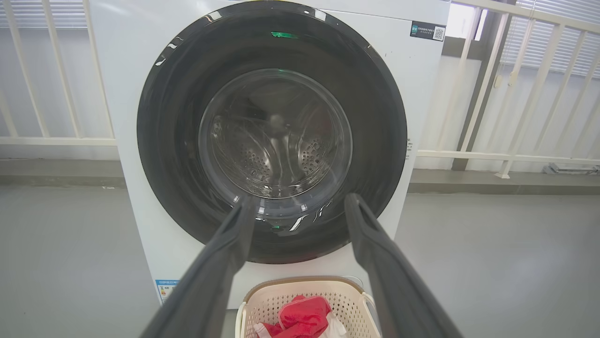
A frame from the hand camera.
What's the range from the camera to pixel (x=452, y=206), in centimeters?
Maybe 121.8 centimeters.
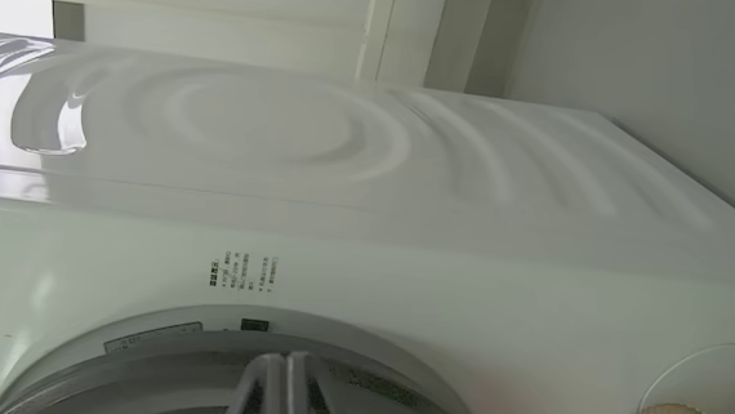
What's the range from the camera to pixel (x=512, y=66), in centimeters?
Maybe 115.0 centimeters.
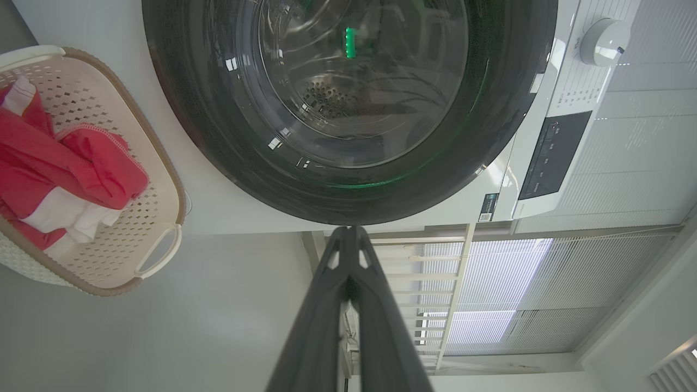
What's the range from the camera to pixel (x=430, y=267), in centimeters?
Maybe 165.4 centimeters.
